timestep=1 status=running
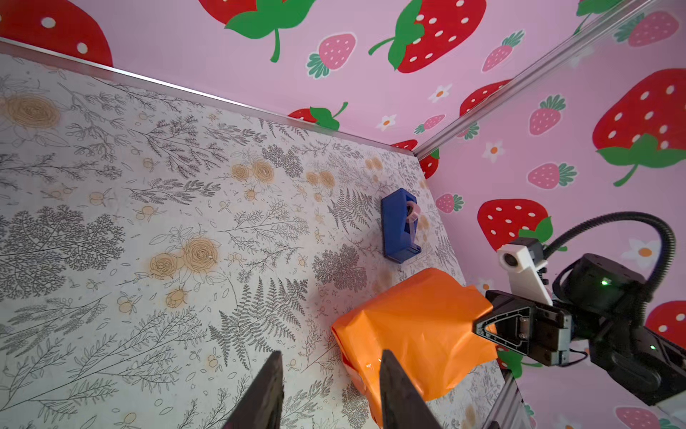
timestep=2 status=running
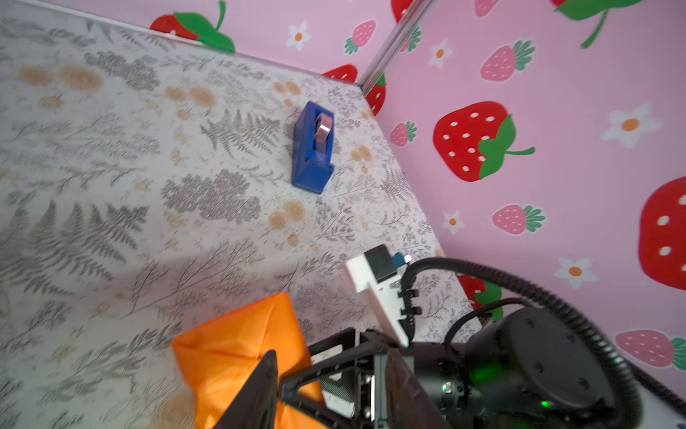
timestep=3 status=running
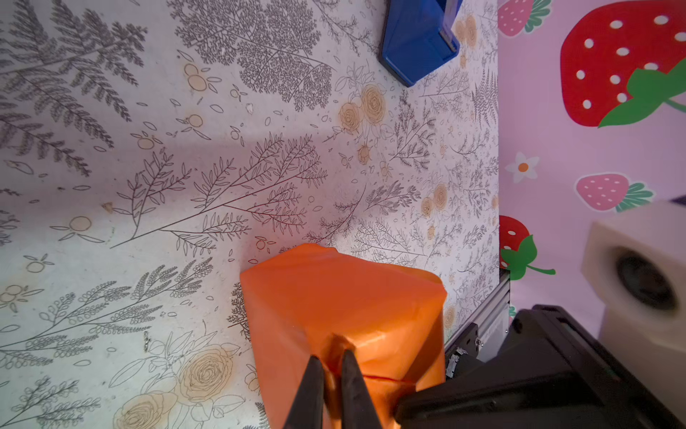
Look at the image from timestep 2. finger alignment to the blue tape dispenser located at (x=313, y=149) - 0.037 m left / 0.006 m up
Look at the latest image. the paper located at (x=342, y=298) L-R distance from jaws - 0.004 m right
